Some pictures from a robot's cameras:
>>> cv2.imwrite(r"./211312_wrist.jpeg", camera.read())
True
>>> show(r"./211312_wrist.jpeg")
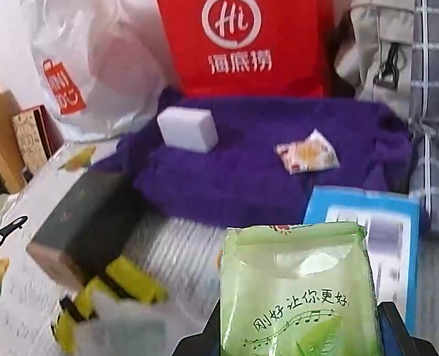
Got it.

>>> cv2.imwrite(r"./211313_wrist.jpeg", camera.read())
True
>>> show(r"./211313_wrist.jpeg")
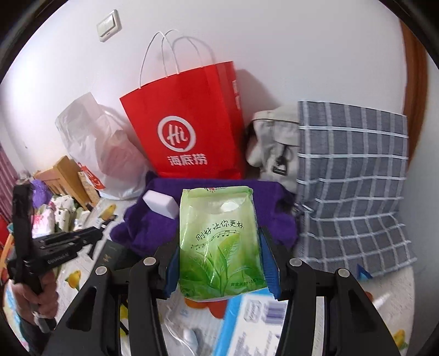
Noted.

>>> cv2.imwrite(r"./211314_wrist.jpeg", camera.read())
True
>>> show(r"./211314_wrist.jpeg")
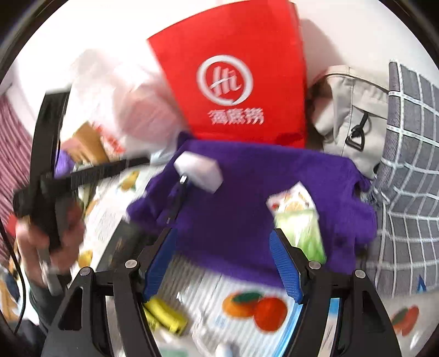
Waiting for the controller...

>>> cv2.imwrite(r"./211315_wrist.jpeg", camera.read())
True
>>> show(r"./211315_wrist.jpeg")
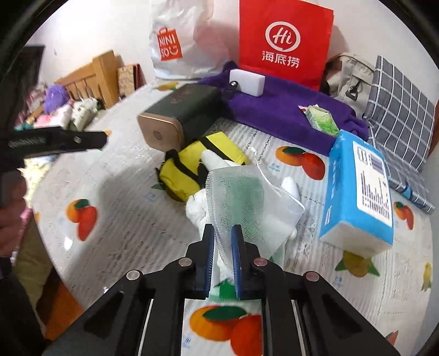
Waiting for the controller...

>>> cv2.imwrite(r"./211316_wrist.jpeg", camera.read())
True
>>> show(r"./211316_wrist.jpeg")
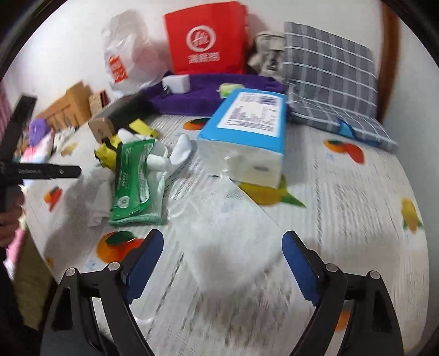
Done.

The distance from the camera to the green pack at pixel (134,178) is 18.4 centimeters.
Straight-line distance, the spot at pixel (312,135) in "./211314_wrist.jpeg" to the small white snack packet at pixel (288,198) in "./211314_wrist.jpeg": 14.4 centimeters.
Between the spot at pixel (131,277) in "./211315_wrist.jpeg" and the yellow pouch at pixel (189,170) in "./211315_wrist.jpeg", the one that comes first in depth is the spot at pixel (131,277) in "./211315_wrist.jpeg".
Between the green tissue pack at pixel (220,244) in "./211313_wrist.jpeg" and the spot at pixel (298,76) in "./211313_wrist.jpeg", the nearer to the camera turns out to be the green tissue pack at pixel (220,244) in "./211313_wrist.jpeg".
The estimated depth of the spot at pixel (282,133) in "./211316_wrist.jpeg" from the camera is 16.6 centimeters.
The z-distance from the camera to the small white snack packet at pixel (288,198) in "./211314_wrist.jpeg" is 23.5 centimeters.
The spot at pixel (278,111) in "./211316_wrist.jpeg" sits 19.6 centimeters from the camera.
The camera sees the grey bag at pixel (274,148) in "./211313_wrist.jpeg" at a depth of 31.8 centimeters.
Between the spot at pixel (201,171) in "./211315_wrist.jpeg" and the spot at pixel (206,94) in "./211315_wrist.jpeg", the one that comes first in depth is the spot at pixel (201,171) in "./211315_wrist.jpeg".
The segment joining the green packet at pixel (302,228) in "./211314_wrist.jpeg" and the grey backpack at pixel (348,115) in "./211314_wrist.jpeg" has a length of 18.5 centimeters.
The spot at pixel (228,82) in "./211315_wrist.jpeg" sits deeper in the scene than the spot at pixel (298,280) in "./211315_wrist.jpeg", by 30.5 centimeters.
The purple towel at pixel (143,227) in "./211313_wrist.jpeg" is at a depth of 36.1 centimeters.
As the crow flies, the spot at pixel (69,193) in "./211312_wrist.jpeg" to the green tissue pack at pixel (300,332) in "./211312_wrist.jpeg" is 34.4 centimeters.
